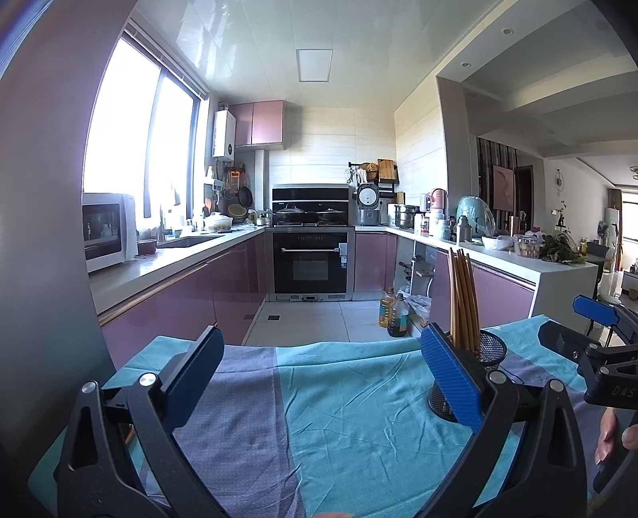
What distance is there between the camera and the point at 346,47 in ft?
4.477

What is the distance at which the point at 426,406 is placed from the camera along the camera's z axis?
0.261 meters

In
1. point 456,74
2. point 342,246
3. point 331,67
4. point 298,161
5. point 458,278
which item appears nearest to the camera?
point 458,278

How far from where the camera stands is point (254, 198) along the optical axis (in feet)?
9.034

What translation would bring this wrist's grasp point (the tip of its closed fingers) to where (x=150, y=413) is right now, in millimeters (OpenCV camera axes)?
(-50, 11, -83)

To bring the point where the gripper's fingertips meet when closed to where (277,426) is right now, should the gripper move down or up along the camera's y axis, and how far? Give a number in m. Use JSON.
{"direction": "down", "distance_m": 0.166}

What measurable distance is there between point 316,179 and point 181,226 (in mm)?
1658

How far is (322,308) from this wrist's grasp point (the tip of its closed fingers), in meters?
2.271

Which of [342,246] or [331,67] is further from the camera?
[342,246]

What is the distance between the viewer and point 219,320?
1.146 meters

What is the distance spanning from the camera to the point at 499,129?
241.9 centimetres

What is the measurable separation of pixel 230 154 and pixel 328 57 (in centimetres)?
140.7

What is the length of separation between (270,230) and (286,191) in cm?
60.0

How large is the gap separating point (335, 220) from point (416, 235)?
104.3 cm

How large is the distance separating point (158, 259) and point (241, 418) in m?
0.778

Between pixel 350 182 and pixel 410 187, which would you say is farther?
pixel 350 182

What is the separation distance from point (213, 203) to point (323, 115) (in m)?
1.660

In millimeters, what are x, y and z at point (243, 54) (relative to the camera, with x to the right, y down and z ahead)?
(-619, -1601, 1362)

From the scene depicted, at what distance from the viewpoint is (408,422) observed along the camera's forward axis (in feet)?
0.779

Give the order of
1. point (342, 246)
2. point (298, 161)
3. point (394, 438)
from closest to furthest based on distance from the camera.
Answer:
point (394, 438) < point (342, 246) < point (298, 161)

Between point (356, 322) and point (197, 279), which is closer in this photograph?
point (197, 279)

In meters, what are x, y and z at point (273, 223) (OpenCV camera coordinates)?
(-0.522, -0.364, 2.588)

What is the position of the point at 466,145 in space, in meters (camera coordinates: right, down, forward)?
(1.181, -0.920, 1.605)

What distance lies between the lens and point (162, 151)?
4.834 feet

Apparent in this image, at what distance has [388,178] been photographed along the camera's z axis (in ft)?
9.001

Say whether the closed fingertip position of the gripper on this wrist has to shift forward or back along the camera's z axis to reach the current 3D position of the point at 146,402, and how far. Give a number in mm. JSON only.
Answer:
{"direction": "back", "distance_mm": 79}

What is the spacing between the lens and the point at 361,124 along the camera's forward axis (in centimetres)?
266.4
